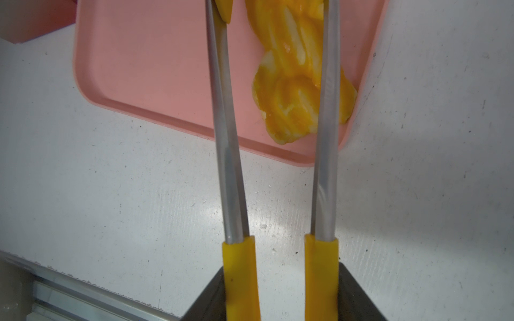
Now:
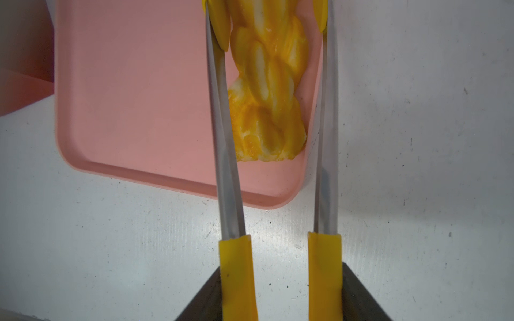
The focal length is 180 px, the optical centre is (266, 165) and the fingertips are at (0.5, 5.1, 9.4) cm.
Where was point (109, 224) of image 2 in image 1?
[124, 171]
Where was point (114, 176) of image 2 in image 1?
[134, 115]
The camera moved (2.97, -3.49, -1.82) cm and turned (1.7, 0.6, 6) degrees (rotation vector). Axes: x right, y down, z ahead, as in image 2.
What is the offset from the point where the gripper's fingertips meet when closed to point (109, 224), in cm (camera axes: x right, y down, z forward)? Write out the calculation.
Match in image 1: (124, 171)
Lens distortion: small, but non-square pixels can throw off triangulation
Estimated depth ≈ 20.1 cm
Right of the camera ≈ -17.7 cm
Down from the camera ≈ 6.1 cm
Offset = (right, down, depth) − fingertips = (-17.7, 6.1, 20.1) − (0.5, 5.1, 9.4) = (-18.2, 1.0, 10.7) cm
Between the fingers? no
